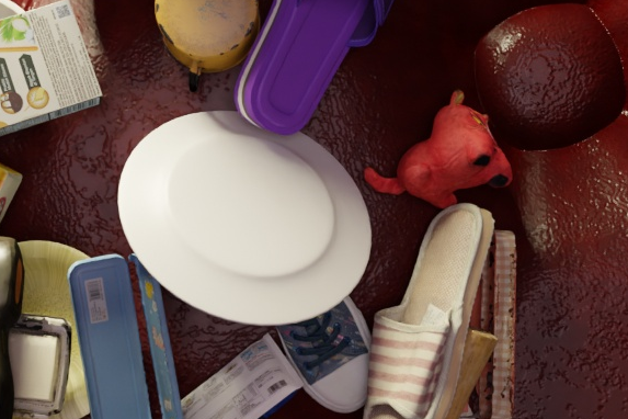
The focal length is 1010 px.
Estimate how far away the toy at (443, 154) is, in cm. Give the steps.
Opposite edges: (379, 192), (476, 110)
Physical size ~ 12.4 cm
Size in the image = sqrt((476 - 379)**2 + (192 - 110)**2) = 127 px
Depth = focal length * physical size / size in the image = 1010 * 12.4 / 127 = 98.6 cm
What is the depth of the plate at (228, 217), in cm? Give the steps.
Opposite edges: (120, 217), (370, 217)
Physical size ~ 23.1 cm
Size in the image = 370 - 120 = 250 px
Depth = focal length * physical size / size in the image = 1010 * 23.1 / 250 = 93.3 cm
